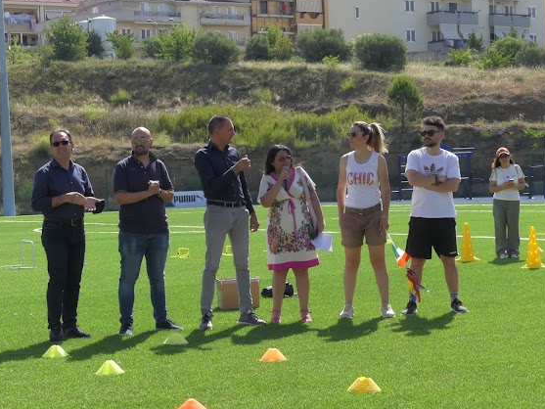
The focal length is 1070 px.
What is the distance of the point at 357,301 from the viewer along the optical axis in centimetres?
1208

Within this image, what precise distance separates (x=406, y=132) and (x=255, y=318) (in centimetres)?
5310

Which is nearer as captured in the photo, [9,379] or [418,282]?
[9,379]

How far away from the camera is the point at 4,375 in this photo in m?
8.30

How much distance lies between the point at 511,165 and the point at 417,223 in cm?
671

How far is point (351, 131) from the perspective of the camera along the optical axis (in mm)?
10629

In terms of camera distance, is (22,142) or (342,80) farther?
(342,80)

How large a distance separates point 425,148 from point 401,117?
5341cm

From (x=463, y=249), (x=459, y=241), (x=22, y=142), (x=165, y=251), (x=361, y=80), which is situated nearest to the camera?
(x=165, y=251)

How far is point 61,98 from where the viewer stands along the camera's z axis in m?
73.0

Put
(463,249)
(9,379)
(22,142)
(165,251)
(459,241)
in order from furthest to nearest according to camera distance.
(22,142) > (459,241) > (463,249) > (165,251) > (9,379)

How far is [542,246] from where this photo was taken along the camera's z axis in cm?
1910

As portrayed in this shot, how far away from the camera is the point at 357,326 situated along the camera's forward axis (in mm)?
10261

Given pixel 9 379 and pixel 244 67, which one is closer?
pixel 9 379

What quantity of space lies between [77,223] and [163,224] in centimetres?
84

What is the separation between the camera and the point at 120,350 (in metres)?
9.31

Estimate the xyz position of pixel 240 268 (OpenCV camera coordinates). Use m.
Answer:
(-0.32, 0.64, 10.65)

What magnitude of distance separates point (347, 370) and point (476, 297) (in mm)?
4438

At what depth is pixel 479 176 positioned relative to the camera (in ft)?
190

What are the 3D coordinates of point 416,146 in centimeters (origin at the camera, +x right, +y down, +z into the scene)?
(820, -332, 6085)

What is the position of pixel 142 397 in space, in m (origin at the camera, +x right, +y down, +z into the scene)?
(-0.89, 1.33, 7.30)

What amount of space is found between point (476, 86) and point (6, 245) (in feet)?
164

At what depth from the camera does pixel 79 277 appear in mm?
10388
